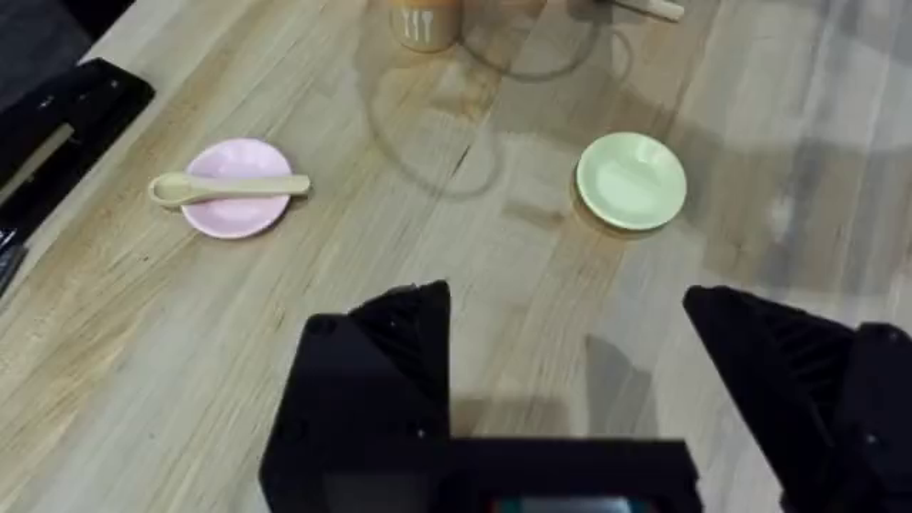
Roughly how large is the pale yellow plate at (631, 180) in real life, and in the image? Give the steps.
Physical size ≈ 8.1 cm
Edges: (576, 181), (686, 181)
Size in pixels = 686 - 576 = 110 px
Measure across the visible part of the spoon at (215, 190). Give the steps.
Physical size ≈ 11.2 cm
Edges: (148, 190), (308, 190)
Size in pixels = 308 - 148 = 160 px
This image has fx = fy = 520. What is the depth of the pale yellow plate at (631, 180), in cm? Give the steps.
Depth = focal length × physical size / size in pixels = 520 × 8.1 / 110 = 38.3 cm
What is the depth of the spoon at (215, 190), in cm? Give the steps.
Depth = focal length × physical size / size in pixels = 520 × 11.2 / 160 = 36.4 cm
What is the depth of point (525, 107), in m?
0.411
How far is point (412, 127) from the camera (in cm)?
40.2
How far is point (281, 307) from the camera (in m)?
0.350
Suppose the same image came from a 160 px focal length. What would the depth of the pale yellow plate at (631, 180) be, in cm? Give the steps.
Depth = focal length × physical size / size in pixels = 160 × 8.1 / 110 = 11.8 cm
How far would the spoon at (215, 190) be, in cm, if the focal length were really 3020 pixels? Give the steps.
Depth = focal length × physical size / size in pixels = 3020 × 11.2 / 160 = 211.4 cm
